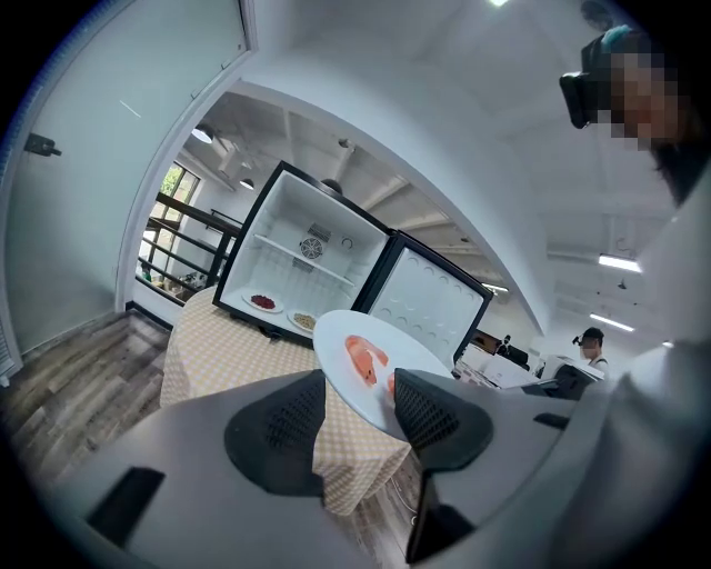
Q1. Tell me the distance from the camera to the plate @ 362,360.
A1. 0.4ft

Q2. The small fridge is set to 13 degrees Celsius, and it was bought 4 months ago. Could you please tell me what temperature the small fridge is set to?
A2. The small fridge is set to 13 degrees Celsius.

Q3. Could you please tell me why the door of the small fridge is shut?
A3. The door of the small fridge is actually open, not shut.

Q4. Could you check which is nearer to the camera, pixel 477,267 or pixel 486,173?
A4. pixel 486,173

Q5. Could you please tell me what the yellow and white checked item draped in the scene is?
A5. A tablecloth

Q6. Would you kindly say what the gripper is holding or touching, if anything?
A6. A white plate with pinkish-orange food

Q7. Distance from pixel 477,267 to the plate @ 362,360?
A7. 17.6ft

